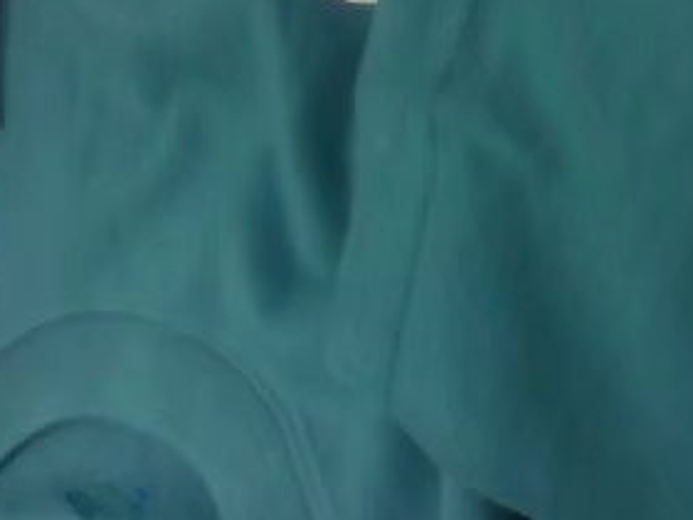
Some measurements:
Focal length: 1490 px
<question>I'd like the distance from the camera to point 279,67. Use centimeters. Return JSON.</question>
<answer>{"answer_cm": 29.8}</answer>
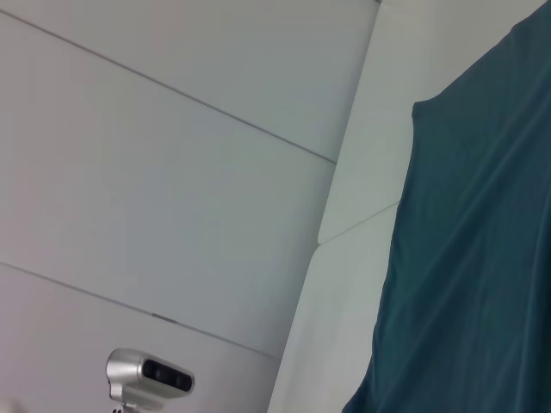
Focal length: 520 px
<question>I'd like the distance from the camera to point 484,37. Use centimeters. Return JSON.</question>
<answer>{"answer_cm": 63.3}</answer>
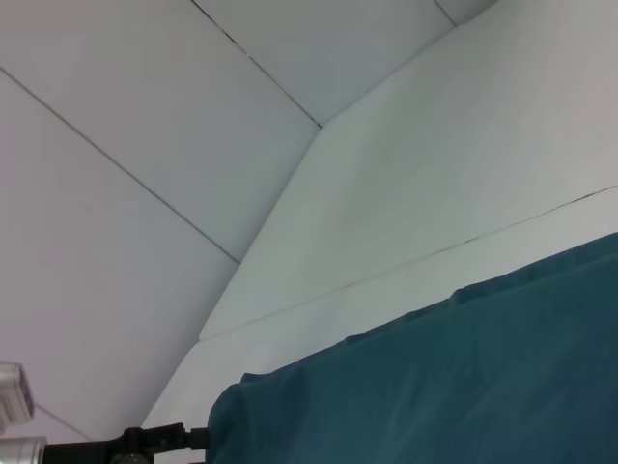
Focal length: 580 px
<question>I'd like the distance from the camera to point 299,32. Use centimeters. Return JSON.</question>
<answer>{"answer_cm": 115.4}</answer>
